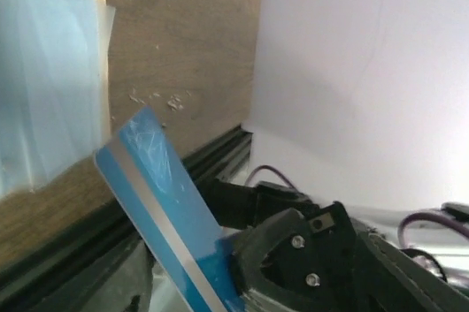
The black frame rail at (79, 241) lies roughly 0.19m from the fingertips.
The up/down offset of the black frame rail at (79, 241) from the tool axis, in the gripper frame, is 0.10m down.
